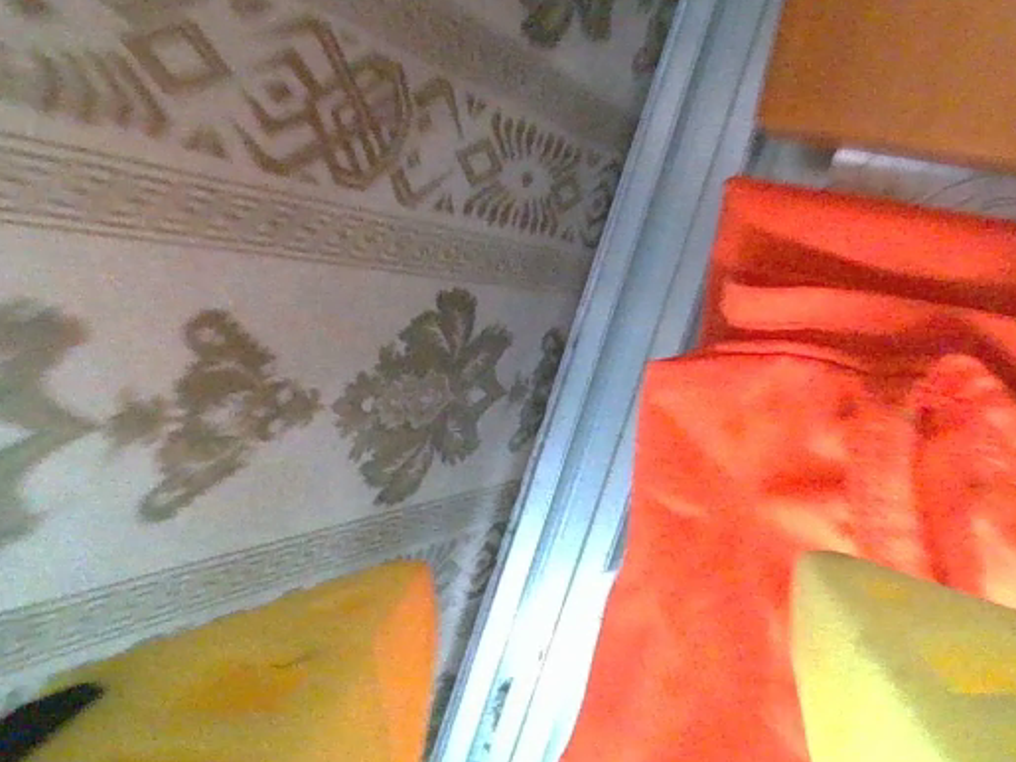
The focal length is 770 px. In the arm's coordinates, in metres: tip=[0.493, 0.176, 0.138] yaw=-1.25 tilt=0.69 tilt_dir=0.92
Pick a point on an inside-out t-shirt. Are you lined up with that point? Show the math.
Inside-out t-shirt: pixel (908, 470)
Going straight down, the gripper lands at: (776, 502)
Gap right in the picture ≈ 0.029 m
Gap up in the picture ≈ 0.008 m
Picture right, in the arm's axes = (cos(yaw), sin(yaw)) = (cos(-1.25), sin(-1.25)) = (0.315, -0.949)
Picture up, in the arm's axes = (-sin(yaw), cos(yaw)) = (0.949, 0.315)
Move = gap right · picture right + gap up · picture up = 0.029 · (0.315, -0.949) + 0.008 · (0.949, 0.315) = (0.017, -0.025) m
Target = tip + move = (0.493, 0.176) + (0.017, -0.025) = (0.510, 0.151) m
Length of the move = √(0.017² + (-0.025)²) = 0.030 m
Lined up (within 0.02 m)? 0.030 ≥ 0.02, so no
